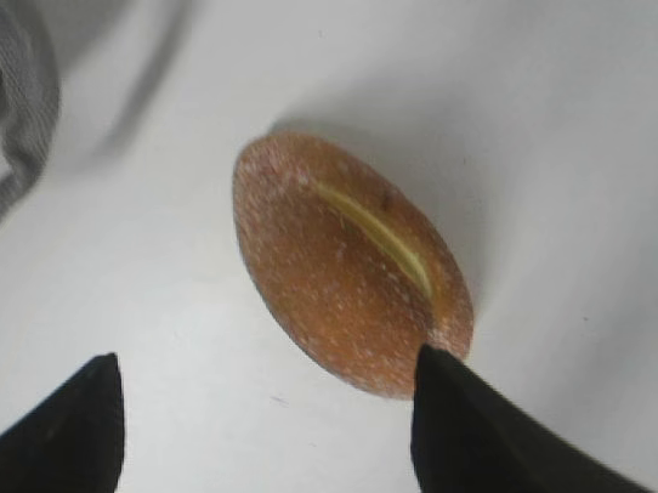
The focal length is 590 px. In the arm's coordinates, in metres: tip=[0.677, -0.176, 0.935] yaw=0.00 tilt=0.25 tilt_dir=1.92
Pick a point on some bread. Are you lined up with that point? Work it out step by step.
Bread: pixel (353, 261)
Going straight down, the gripper lands at: (284, 297)
Offset right in the picture ≈ 0.023 m
Offset up in the picture ≈ 0.014 m
Picture right, in the arm's axes = (cos(yaw), sin(yaw)) = (cos(0.00), sin(0.00)) = (1.000, 0.000)
Picture up, in the arm's axes = (-sin(yaw), cos(yaw)) = (0.000, 1.000)
Move = offset right × picture right + offset up × picture up = 0.023 × (1.000, 0.000) + 0.014 × (0.000, 1.000) = (0.023, 0.014) m
Goal = tip + move = (0.677, -0.176) + (0.023, 0.014) = (0.700, -0.162) m
Length of the move = √(0.023² + 0.014²) = 0.027 m
Lined up (within 0.02 m)? 0.027 ≥ 0.02, so no
